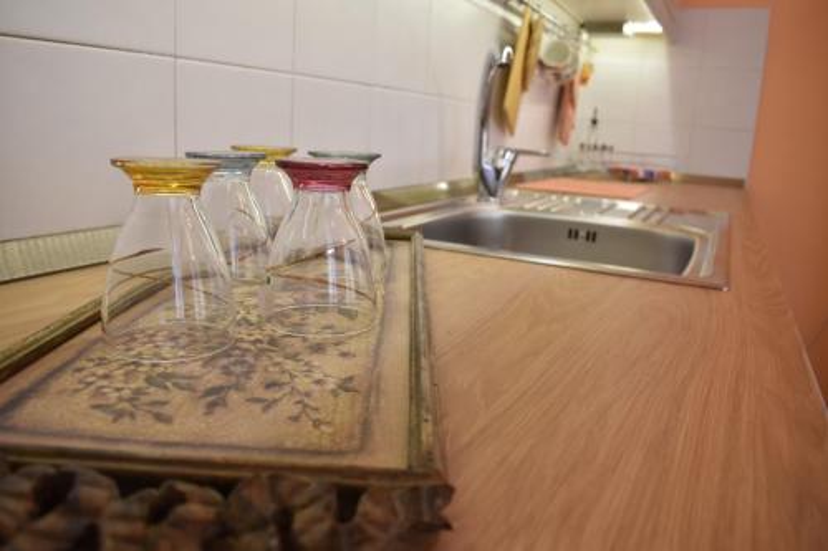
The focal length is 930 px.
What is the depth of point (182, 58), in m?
0.785
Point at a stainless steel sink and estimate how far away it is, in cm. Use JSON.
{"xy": [583, 235], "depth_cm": 118.3}
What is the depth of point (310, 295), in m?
0.667
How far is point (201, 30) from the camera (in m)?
0.794
